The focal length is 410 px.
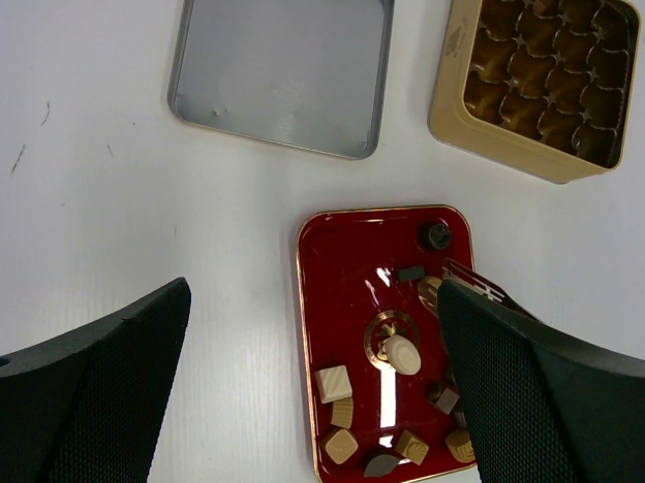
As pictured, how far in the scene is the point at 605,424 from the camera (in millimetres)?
64

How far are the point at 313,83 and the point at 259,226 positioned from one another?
5.55 inches

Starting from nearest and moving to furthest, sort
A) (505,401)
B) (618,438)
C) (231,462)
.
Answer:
(618,438)
(505,401)
(231,462)

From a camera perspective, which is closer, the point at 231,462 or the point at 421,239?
the point at 231,462

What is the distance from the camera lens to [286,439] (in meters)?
0.340

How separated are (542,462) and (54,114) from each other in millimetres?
375

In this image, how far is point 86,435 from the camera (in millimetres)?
83

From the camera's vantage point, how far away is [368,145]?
0.378 meters

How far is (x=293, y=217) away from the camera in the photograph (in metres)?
0.357

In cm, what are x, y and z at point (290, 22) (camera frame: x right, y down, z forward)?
(-2.9, -20.0, 36.8)

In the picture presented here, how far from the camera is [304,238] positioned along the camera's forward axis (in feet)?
1.136

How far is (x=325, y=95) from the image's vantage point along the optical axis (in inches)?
14.62

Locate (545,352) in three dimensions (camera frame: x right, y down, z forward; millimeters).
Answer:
(46, 23, 82)

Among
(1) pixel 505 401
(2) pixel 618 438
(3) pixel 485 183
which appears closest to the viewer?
(2) pixel 618 438

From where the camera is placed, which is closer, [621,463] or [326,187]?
[621,463]

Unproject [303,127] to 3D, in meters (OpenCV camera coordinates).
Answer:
(-0.017, -0.102, 0.364)

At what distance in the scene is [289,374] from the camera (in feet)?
1.132

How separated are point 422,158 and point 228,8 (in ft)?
0.727

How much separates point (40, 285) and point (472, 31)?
1.347 ft

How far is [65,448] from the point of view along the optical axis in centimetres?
7.6

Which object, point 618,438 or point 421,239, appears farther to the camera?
point 421,239

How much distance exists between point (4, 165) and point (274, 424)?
29.3 centimetres

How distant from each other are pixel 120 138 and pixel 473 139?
31.0 centimetres
